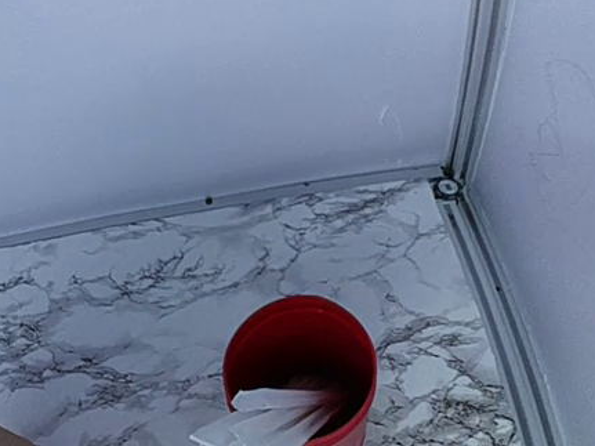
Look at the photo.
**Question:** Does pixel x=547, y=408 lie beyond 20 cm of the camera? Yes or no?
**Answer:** Yes

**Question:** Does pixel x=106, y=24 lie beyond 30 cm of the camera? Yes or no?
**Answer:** Yes

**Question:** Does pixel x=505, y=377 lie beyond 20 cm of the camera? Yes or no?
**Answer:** Yes

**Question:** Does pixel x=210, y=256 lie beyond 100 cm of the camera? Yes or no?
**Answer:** No

